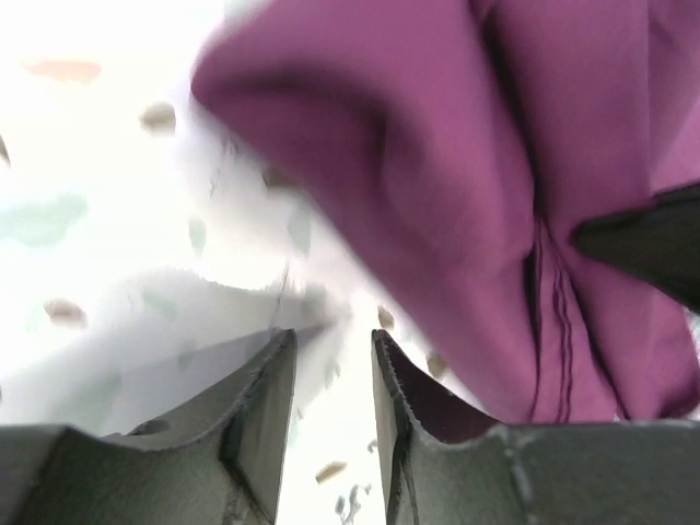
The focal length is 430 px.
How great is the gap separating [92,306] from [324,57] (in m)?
0.088

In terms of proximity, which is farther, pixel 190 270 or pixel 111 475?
pixel 190 270

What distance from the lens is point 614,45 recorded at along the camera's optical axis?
11.9 centimetres

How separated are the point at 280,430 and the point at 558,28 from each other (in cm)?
13.3

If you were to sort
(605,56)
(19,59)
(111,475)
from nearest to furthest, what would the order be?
(111,475) < (19,59) < (605,56)

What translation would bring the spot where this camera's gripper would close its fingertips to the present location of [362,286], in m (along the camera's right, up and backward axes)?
(0.010, 0.016, -0.024)

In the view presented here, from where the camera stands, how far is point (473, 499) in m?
0.040

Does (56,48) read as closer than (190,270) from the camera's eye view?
Yes

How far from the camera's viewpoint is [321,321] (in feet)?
0.529

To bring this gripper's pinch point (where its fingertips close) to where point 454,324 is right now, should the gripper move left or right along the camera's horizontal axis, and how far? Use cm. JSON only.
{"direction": "right", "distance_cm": 4.6}

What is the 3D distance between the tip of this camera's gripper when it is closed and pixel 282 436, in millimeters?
41

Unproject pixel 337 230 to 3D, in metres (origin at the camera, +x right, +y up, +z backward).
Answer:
(-0.007, 0.013, -0.157)

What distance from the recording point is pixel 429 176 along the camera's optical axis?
118 millimetres

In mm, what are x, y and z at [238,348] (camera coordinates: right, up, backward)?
(-39, -27, -141)

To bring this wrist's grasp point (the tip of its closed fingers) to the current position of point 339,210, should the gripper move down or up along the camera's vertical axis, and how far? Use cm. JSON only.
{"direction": "up", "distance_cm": 4.3}

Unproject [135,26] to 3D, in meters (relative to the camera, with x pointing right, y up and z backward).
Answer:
(-0.057, 0.061, -0.108)

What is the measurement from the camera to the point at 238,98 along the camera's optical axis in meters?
0.119

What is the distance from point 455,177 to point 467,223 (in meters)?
0.017

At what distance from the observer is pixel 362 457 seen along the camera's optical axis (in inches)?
7.37

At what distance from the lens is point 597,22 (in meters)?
0.116

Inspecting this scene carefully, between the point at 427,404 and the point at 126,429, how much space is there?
0.091 metres

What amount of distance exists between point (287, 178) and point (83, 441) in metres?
0.116

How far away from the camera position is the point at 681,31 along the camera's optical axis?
0.153m

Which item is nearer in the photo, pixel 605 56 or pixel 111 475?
pixel 111 475

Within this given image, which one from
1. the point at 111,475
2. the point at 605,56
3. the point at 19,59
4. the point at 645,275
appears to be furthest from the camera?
the point at 645,275

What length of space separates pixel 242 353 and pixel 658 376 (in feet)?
0.758

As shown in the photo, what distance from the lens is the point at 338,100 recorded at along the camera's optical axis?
117mm
